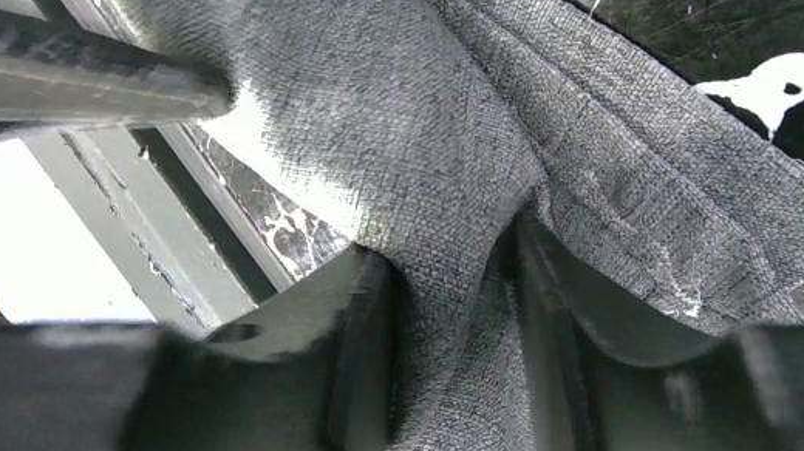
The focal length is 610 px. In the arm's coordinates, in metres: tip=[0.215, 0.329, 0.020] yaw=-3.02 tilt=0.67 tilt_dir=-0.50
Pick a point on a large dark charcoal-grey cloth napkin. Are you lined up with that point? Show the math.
Large dark charcoal-grey cloth napkin: at (425, 94)
Going straight down, the gripper lands at: (486, 195)
Offset right in the picture ~ 0.005 m, ignoring height (the point only appears left of the landing spot because of the viewpoint)
Offset up in the picture ~ 0.042 m
Picture right, in the arm's axes = (cos(yaw), sin(yaw)) = (cos(-3.02), sin(-3.02)) = (-0.993, -0.121)
Picture up, in the arm's axes = (-sin(yaw), cos(yaw)) = (0.121, -0.993)
Move = offset right * picture right + offset up * picture up = 0.005 * (-0.993, -0.121) + 0.042 * (0.121, -0.993) = (0.000, -0.042) m
New position = tip + move = (0.215, 0.329) + (0.000, -0.042) = (0.215, 0.287) m
Length of the move = sqrt(0.000**2 + (-0.042)**2) = 0.042 m
Lined up (within 0.02 m)? 0.042 >= 0.02, so no
